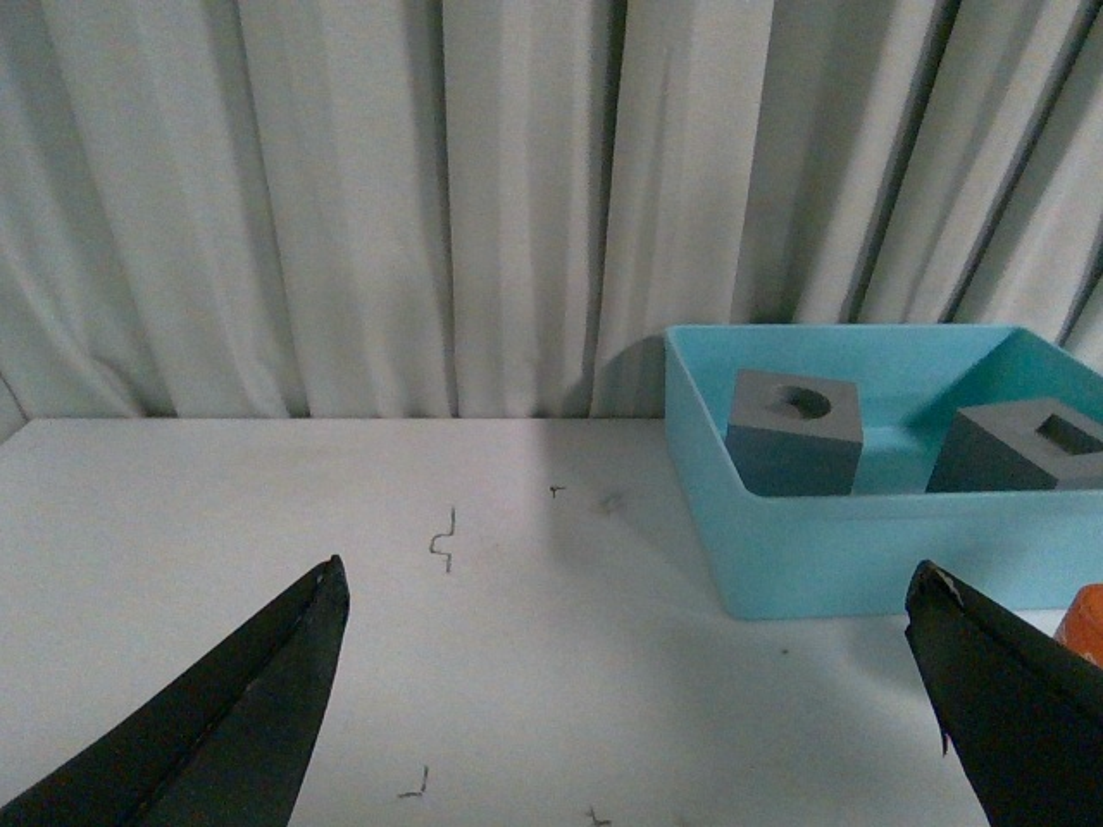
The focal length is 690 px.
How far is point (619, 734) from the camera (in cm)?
36.4
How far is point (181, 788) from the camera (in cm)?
6.3
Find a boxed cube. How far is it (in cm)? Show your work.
Position in the image: (795, 426)
Opposite edges: (727, 429), (860, 444)
Apparent size = sqrt((860 - 727)^2 + (444 - 429)^2) = 134 px
True size ≈ 8.6 cm
Distance = focal length * true size / apparent size = 690 * 8.6 / 134 = 44.3 cm
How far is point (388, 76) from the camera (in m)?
0.465
